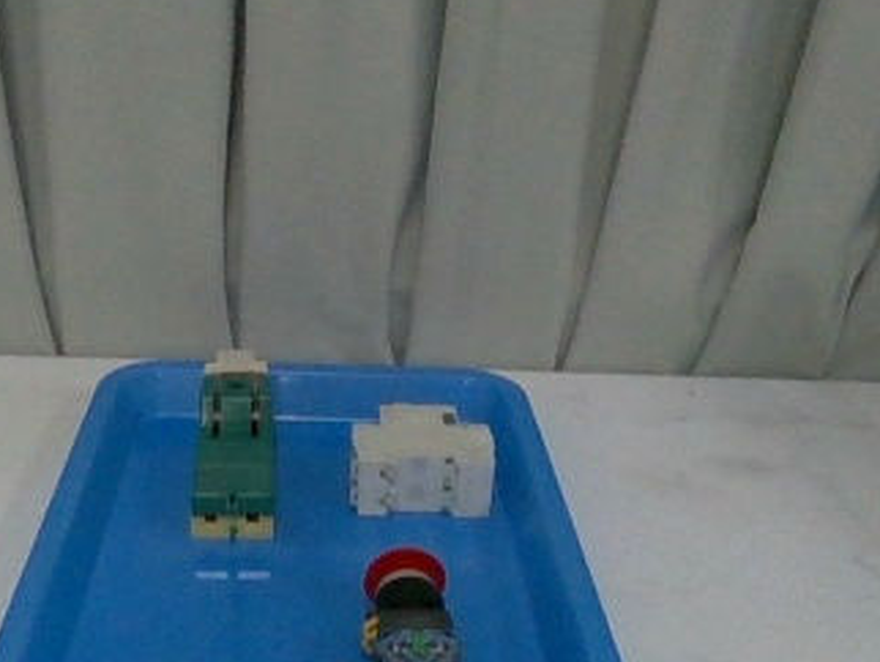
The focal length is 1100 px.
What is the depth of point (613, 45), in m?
0.640
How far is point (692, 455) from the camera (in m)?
0.671
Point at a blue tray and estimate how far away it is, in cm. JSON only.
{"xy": [148, 636], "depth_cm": 51.3}
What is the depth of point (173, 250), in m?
0.720
